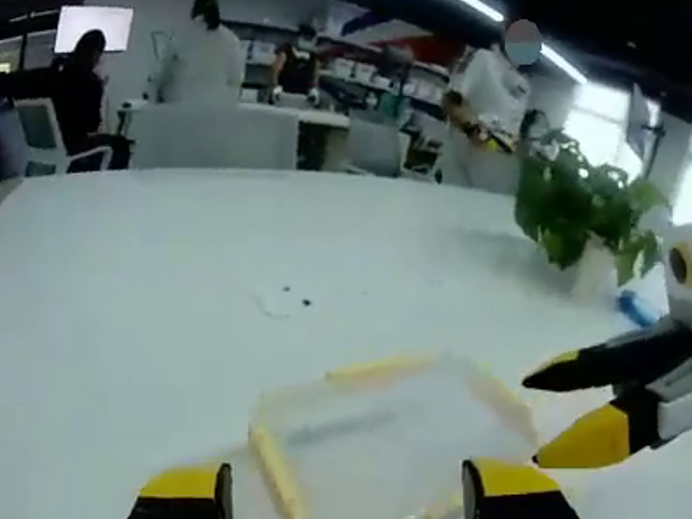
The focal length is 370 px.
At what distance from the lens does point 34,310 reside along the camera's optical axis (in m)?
0.296

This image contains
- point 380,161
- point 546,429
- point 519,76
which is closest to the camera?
point 546,429

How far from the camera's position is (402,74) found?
148.56 inches

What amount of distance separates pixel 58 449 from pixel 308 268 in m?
0.378

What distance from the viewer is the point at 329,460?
0.243m

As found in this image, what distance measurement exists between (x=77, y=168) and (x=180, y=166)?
1116 millimetres

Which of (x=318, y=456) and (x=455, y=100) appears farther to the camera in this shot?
(x=455, y=100)

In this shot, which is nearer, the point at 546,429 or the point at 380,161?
the point at 546,429

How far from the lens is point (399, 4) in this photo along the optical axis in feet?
13.899

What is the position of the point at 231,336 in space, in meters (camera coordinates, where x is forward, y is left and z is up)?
(0.346, 0.112, -0.074)

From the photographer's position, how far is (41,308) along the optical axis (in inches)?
11.86

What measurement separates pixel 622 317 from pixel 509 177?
0.943 meters

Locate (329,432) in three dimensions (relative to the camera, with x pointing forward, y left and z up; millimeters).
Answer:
(268, 13, -135)

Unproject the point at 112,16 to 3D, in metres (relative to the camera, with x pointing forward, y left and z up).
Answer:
(1.756, 1.584, 1.716)

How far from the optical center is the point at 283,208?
699mm

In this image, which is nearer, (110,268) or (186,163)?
(110,268)

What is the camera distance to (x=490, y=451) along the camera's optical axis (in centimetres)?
27.3

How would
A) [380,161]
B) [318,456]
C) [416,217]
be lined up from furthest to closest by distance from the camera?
1. [380,161]
2. [416,217]
3. [318,456]

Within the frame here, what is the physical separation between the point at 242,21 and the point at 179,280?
4739 millimetres

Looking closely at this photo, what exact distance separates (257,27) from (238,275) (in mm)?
4700

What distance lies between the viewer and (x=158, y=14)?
3.244 meters

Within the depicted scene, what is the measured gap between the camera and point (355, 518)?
0.203m

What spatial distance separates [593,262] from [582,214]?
0.339 ft
